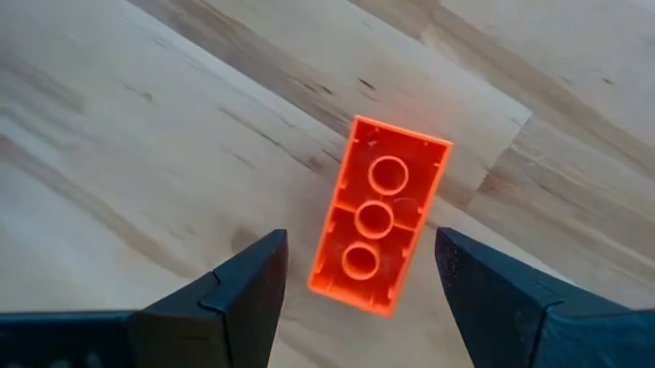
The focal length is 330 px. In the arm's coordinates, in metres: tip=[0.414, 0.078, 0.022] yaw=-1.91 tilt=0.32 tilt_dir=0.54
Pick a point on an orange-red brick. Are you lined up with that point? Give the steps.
Orange-red brick: pixel (381, 230)
Going straight down, the gripper lands at: (367, 237)
Offset right in the image ≈ 0.004 m
Offset up in the image ≈ 0.003 m
Image right, in the arm's axes = (cos(yaw), sin(yaw)) = (cos(-1.91), sin(-1.91)) = (-0.333, -0.943)
Image up, in the arm's axes = (-sin(yaw), cos(yaw)) = (0.943, -0.333)
Move = offset right * image right + offset up * image up = 0.004 * (-0.333, -0.943) + 0.003 * (0.943, -0.333) = (0.001, -0.005) m
Target = tip + move = (0.414, 0.078) + (0.001, -0.005) = (0.415, 0.073) m
Distance to move = sqrt(0.001^2 + (-0.005)^2) = 0.005 m
Lined up (within 0.02 m)? 0.005 < 0.02, so yes
